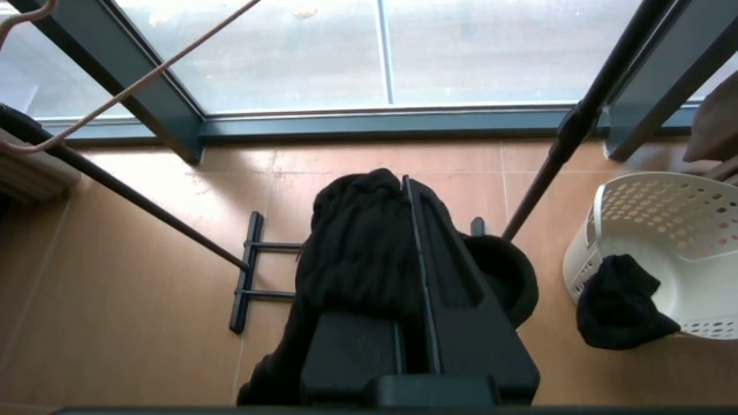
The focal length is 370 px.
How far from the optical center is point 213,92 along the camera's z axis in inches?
53.55

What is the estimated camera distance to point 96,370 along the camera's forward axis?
1191 millimetres

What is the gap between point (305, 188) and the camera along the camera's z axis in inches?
53.03

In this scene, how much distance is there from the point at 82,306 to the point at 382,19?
4.477 ft

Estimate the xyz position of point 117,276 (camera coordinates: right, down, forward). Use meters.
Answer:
(-0.884, 0.235, 1.313)

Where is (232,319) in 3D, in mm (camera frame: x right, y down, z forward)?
(-422, 347, 1174)

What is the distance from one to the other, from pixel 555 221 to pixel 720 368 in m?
0.548

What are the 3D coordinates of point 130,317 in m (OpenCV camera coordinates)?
(-0.792, 0.363, 1.246)

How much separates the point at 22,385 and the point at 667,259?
6.688 ft

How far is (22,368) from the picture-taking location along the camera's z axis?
1225 mm

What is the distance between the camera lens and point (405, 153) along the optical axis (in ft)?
4.424

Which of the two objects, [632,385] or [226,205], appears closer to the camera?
[632,385]

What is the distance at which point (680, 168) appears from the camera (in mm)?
1205

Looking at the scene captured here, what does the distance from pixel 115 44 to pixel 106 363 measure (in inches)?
38.81

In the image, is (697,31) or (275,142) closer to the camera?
(697,31)

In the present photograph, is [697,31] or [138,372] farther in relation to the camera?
[138,372]

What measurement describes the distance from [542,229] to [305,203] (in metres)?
0.791

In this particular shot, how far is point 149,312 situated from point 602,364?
4.572ft

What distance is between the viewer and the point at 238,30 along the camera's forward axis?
3.540 ft

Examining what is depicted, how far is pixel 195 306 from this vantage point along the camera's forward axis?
1233 mm

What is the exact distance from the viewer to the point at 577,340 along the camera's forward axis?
41.01 inches
